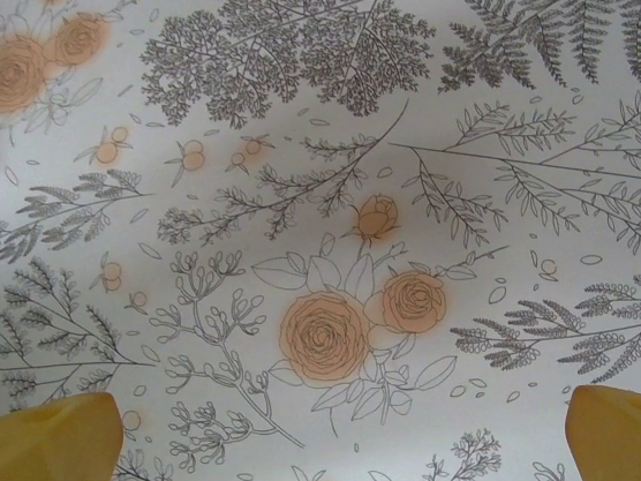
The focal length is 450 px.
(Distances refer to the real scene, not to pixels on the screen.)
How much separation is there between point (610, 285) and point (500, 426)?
2.80 inches

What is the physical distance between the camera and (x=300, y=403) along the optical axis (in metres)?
0.192

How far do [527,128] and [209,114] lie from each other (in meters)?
0.147

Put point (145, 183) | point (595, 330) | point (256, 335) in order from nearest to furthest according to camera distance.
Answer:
point (595, 330) → point (256, 335) → point (145, 183)

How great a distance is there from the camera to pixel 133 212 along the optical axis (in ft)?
0.727

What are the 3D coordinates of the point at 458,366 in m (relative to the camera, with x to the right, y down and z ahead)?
(0.056, 0.051, 0.181)

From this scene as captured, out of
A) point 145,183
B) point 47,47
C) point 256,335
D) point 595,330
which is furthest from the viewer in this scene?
point 47,47

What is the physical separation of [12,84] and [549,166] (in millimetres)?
275

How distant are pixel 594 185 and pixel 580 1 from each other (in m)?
0.083

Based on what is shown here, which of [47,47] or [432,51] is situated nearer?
[432,51]

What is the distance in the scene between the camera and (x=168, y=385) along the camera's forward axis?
20.6 centimetres

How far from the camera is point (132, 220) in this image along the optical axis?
22.1 centimetres

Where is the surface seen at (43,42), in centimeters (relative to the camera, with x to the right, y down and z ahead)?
(-15.0, -10.7, 24.7)

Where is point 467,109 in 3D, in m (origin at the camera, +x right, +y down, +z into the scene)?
(0.065, -0.058, 0.195)

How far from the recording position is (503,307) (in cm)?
18.1

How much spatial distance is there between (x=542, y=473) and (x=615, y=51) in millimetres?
176

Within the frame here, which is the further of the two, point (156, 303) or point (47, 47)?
point (47, 47)

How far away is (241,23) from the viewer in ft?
0.735

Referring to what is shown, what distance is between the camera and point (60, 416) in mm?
79

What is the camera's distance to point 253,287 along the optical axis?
0.669 feet

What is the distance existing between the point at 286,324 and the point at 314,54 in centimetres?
12.7

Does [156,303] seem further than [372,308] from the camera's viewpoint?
Yes

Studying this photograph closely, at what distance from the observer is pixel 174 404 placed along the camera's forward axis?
0.669 ft
